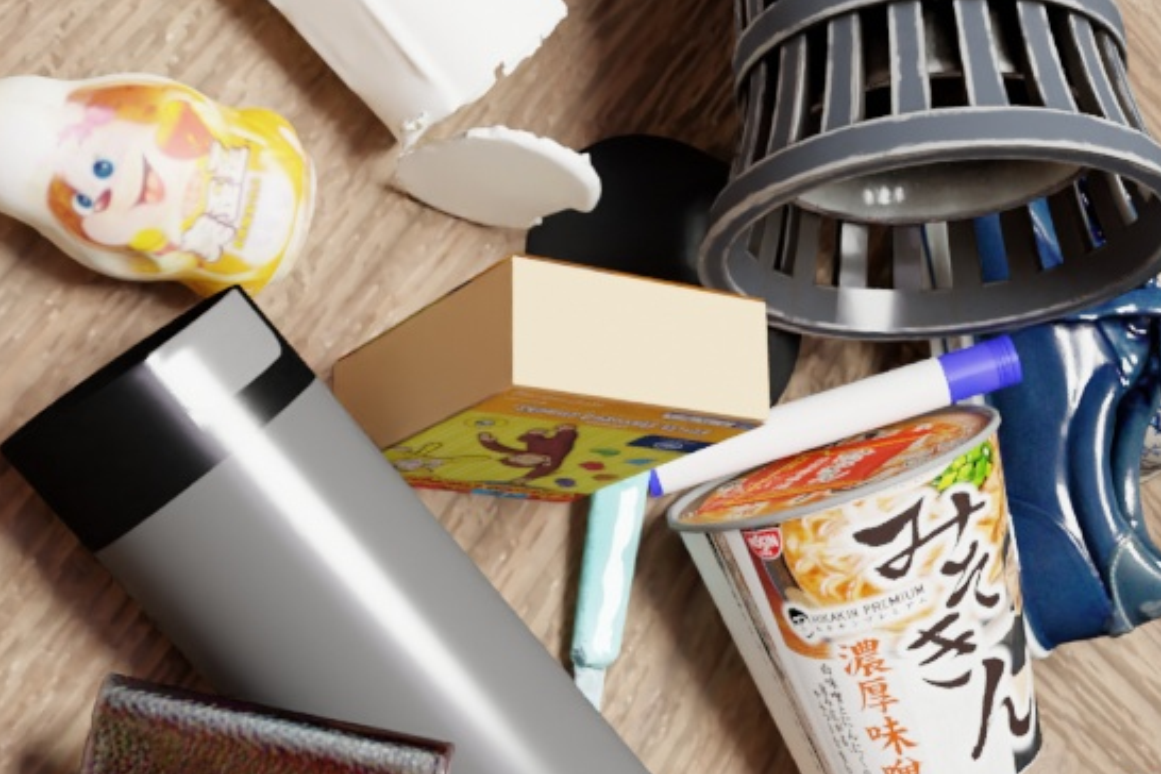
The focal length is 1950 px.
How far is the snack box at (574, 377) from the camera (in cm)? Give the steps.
Opposite edges: (333, 365), (769, 409)
Real size ≈ 14.1 cm
Size in pixels = √((769 - 333)² + (409 - 365)²) = 438 px
Depth = focal length × real size / size in pixels = 1950 × 14.1 / 438 = 62.8 cm
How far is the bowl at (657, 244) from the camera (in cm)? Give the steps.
Opposite edges: (526, 232), (785, 390)
Real size ≈ 11.3 cm
Size in pixels = √((785 - 526)² + (390 - 232)²) = 303 px
Depth = focal length × real size / size in pixels = 1950 × 11.3 / 303 = 72.7 cm
